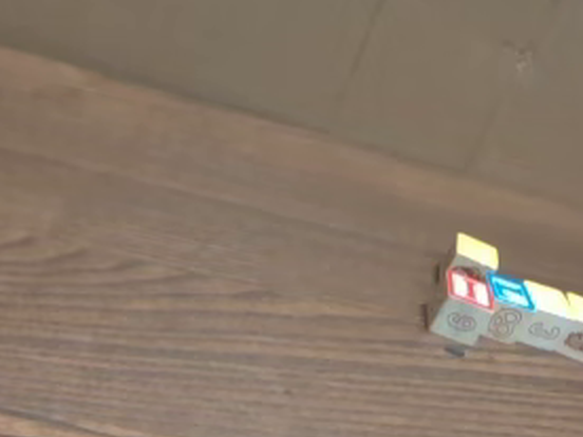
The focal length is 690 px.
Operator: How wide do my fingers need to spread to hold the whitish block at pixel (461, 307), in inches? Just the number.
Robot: 1.3
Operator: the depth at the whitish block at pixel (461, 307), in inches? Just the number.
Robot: 16.5
